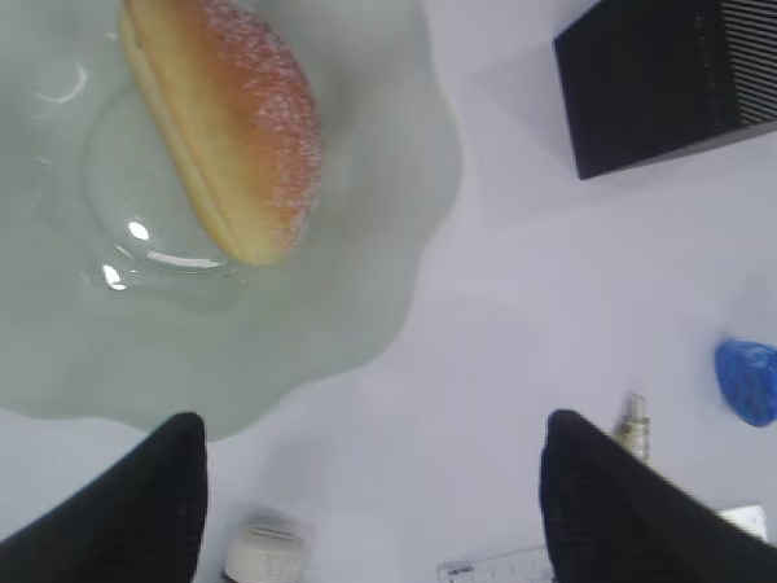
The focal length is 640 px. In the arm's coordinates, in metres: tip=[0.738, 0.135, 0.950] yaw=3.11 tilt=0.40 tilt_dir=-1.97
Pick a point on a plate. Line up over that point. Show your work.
Plate: pixel (96, 305)
Spot straight below the gripper: (314, 360)
Offset right in the picture ≈ -0.094 m
Offset up in the picture ≈ 0.024 m
Picture right, in the arm's axes = (cos(yaw), sin(yaw)) = (cos(3.11), sin(3.11)) = (-1.000, 0.032)
Picture up, in the arm's axes = (-sin(yaw), cos(yaw)) = (-0.032, -1.000)
Move = offset right × picture right + offset up × picture up = -0.094 × (-1.000, 0.032) + 0.024 × (-0.032, -1.000) = (0.093, -0.027) m
New position = tip + move = (0.738, 0.135) + (0.093, -0.027) = (0.831, 0.108) m
Length of the move = √(0.093² + (-0.027)²) = 0.097 m
Lined up to begin with (within 0.02 m)? 0.097 ≥ 0.02, so no
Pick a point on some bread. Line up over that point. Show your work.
Bread: pixel (223, 84)
Spot straight below the gripper: (314, 360)
Offset right in the picture ≈ -0.037 m
Offset up in the picture ≈ 0.105 m
Picture right, in the arm's axes = (cos(yaw), sin(yaw)) = (cos(3.11), sin(3.11)) = (-1.000, 0.032)
Picture up, in the arm's axes = (-sin(yaw), cos(yaw)) = (-0.032, -1.000)
Move = offset right × picture right + offset up × picture up = -0.037 × (-1.000, 0.032) + 0.105 × (-0.032, -1.000) = (0.034, -0.106) m
New position = tip + move = (0.738, 0.135) + (0.034, -0.106) = (0.772, 0.029) m
Length of the move = √(0.034² + (-0.106)²) = 0.111 m
Lined up to begin with (within 0.02 m)? 0.111 ≥ 0.02, so no
